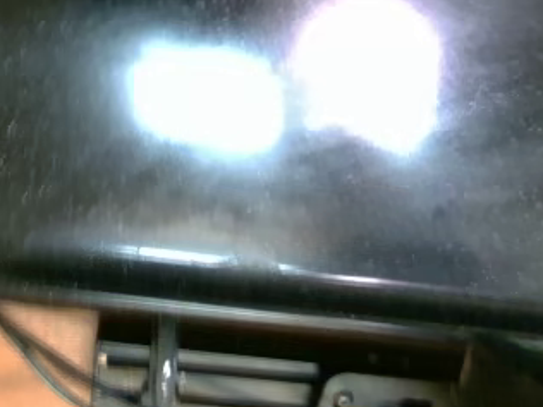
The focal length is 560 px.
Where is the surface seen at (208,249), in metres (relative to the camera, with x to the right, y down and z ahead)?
(-0.026, 0.018, 0.225)

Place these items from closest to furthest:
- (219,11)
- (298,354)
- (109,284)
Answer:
1. (219,11)
2. (109,284)
3. (298,354)

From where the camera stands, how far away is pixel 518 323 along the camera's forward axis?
0.261 m

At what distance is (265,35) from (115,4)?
52 mm

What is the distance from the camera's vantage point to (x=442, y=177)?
8.82 inches

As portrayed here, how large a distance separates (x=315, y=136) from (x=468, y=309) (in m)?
0.106

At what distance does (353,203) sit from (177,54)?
3.50 inches

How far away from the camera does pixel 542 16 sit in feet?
0.657

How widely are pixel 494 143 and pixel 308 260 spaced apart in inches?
3.22

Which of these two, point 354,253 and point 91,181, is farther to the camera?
point 354,253

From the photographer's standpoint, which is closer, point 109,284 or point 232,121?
point 232,121

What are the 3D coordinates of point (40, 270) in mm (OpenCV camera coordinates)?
(-95, 28, 219)

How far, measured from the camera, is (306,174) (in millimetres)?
215

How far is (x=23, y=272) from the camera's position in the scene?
0.717ft

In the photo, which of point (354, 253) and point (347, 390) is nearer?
point (354, 253)

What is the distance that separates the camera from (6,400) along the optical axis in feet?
0.820

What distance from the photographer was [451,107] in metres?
0.211

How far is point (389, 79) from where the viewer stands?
20.3 cm

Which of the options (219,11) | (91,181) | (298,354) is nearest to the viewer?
(219,11)

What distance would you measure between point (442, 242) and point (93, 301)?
0.474 feet

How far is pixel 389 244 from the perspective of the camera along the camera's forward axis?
0.769 feet

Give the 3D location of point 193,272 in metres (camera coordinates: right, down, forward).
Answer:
(-0.033, 0.028, 0.228)

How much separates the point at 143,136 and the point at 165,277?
6.2 centimetres
